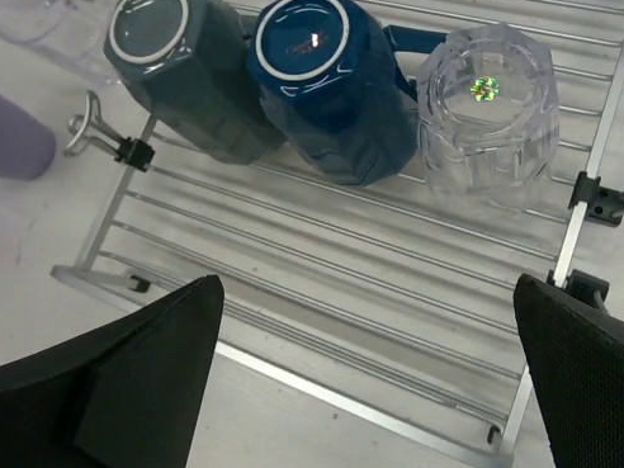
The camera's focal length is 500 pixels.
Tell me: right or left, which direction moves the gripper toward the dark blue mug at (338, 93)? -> Left
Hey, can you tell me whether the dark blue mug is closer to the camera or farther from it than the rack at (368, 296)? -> Closer
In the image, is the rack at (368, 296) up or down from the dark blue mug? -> Down
